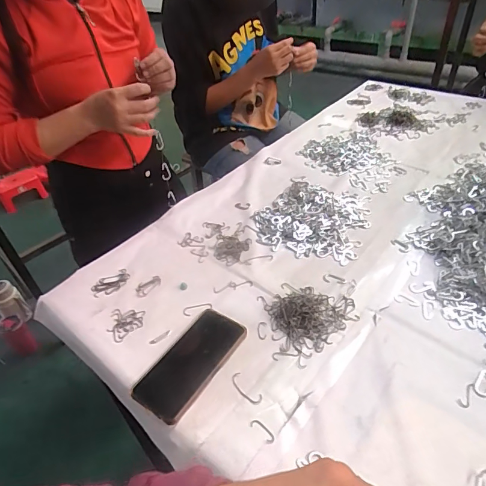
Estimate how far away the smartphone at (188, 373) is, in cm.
53.0
